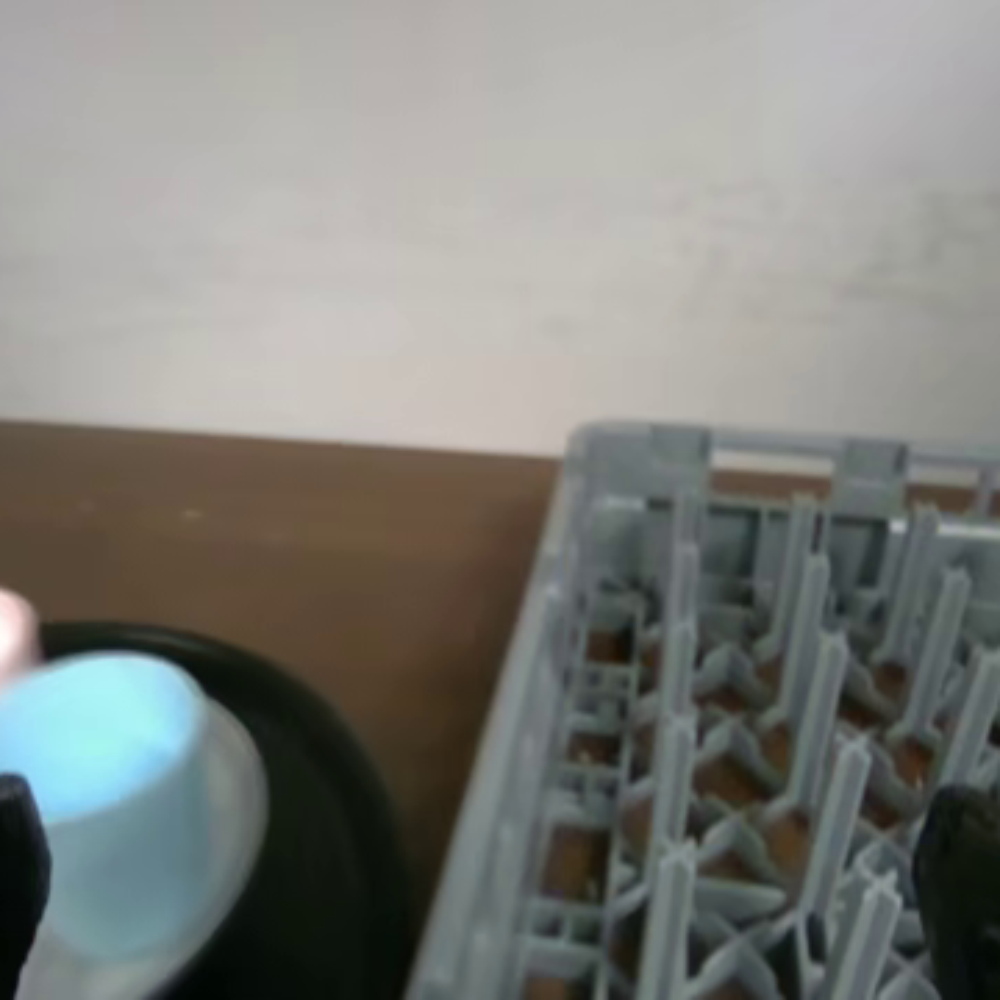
Would the blue cup be to the left of the fingers in this picture?
A. Yes
B. No
Answer: A. Yes
Moving forward 30 centimeters, would the gripper's fingertips stop short of the blue cup?
A. Yes
B. No
Answer: B. No
